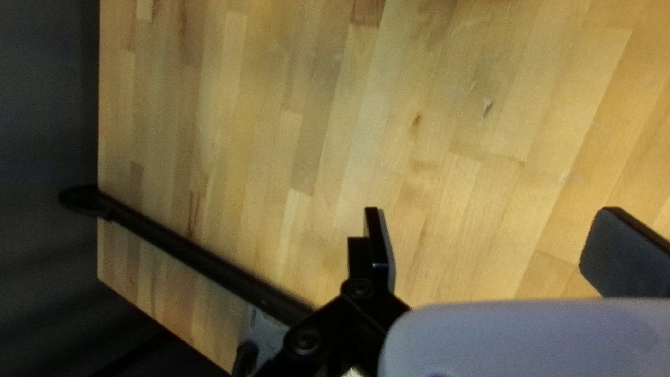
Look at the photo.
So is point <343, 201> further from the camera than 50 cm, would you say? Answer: no
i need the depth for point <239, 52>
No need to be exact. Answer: approx. 38 cm
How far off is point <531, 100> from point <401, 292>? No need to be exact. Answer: approx. 19 cm
